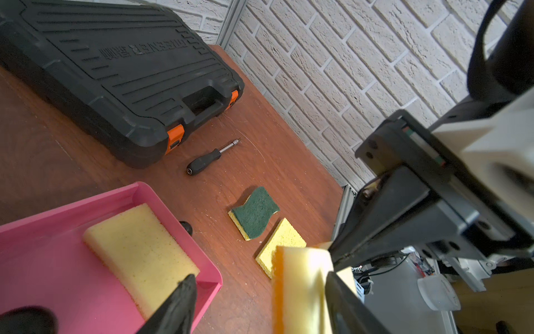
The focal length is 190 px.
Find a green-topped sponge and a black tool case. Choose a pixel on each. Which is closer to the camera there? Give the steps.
Green-topped sponge: at (251, 216), depth ≈ 37.6 cm
Black tool case: at (117, 63), depth ≈ 30.2 cm
Compare the depths: 30.2 < 37.6
Closer to the camera: black tool case
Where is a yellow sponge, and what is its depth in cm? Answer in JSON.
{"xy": [286, 237], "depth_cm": 41.0}
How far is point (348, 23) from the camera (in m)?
0.542
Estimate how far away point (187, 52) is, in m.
0.425
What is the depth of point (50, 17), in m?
0.275
